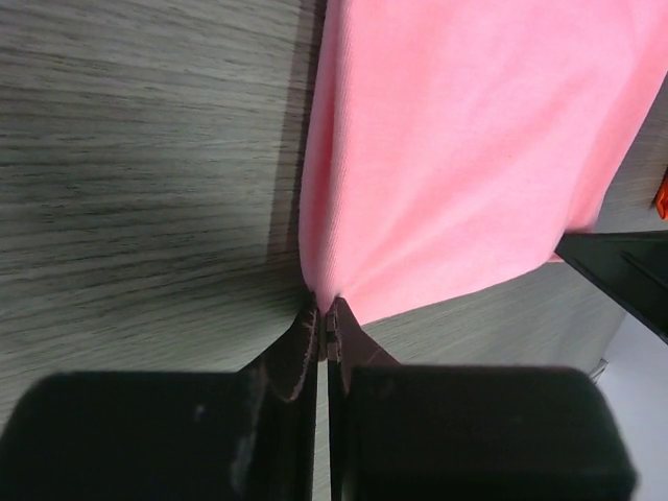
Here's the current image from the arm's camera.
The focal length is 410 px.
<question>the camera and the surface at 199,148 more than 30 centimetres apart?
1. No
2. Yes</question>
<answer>1</answer>
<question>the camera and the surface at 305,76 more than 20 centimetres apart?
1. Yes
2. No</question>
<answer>2</answer>
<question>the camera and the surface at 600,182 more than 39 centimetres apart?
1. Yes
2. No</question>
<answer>2</answer>
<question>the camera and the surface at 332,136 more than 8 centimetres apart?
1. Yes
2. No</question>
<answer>1</answer>
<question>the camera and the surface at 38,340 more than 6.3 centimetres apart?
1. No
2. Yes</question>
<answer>2</answer>
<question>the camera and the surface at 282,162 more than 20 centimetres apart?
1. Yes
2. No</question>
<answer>2</answer>
